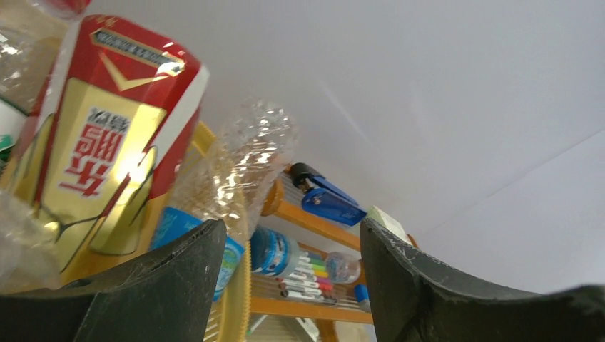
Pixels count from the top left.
Based on this photo, does the end effector appear right of the red-capped bottle at (x=34, y=19)?
A: Yes
B: No
Answer: A
gripper needs to avoid the blue label at (x=234, y=249) — move left or right?
A: left
B: right
Answer: B
Moving the red-capped bottle at (x=34, y=19) toward the blue label at (x=234, y=249): up or down, as seen in the picture?
A: up
B: down
Answer: B
